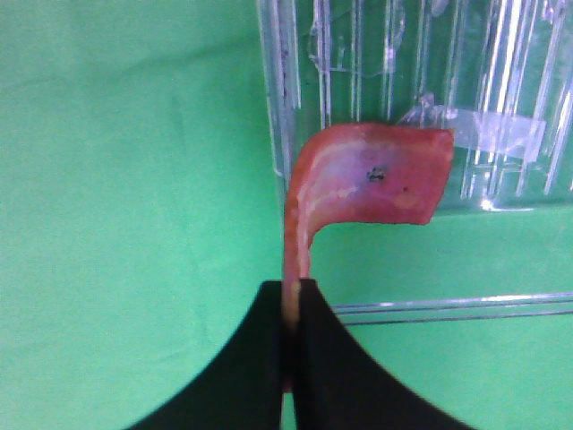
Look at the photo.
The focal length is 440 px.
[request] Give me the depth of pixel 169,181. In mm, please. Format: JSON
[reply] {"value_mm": 179}
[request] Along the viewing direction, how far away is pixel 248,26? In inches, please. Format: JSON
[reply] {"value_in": 5.8}
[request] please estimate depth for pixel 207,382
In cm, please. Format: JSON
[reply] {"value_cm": 7.2}
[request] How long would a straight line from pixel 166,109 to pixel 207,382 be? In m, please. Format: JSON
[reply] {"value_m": 0.114}
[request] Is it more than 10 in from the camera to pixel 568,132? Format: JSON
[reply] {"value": false}
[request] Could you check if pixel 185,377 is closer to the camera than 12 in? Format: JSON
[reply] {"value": true}
